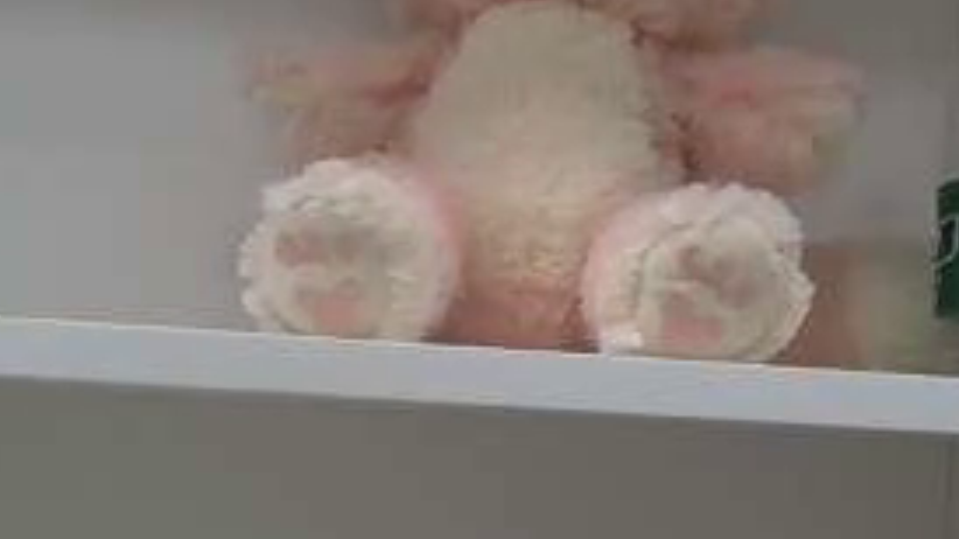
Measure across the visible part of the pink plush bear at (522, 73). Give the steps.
True span ≈ 23.5 cm
Opposite edges: (275, 59), (855, 94)
Span in the image = sqrt((855 - 275)^2 + (94 - 59)^2) = 581 px
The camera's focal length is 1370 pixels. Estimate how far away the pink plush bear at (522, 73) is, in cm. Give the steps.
Distance = focal length * true span / span in the image = 1370 * 23.5 / 581 = 55.4 cm
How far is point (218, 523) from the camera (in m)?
0.650
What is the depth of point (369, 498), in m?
0.657
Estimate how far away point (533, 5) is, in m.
0.560
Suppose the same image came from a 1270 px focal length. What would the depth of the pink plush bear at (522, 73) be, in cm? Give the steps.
Distance = focal length * true span / span in the image = 1270 * 23.5 / 581 = 51.4 cm
